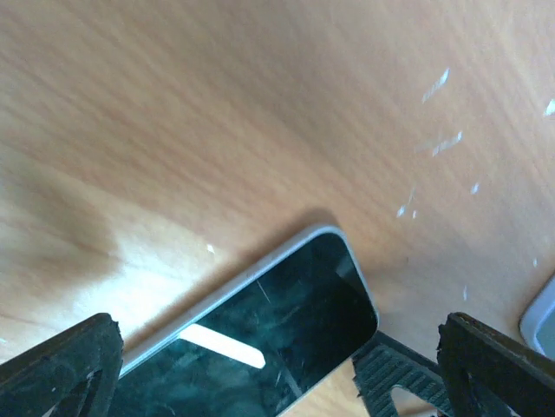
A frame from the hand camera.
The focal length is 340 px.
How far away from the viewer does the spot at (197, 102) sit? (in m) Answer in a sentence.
The spot at (197, 102) appears at a camera distance of 0.111 metres.
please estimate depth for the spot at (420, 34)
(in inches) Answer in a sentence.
The range from the camera to the spot at (420, 34) is 5.5 inches.
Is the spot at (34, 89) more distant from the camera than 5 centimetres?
yes
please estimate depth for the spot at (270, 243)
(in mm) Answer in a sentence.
The z-distance from the camera to the spot at (270, 243) is 138 millimetres.
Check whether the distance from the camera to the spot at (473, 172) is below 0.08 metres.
no
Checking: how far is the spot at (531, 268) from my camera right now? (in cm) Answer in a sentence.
The spot at (531, 268) appears at a camera distance of 23.8 centimetres.
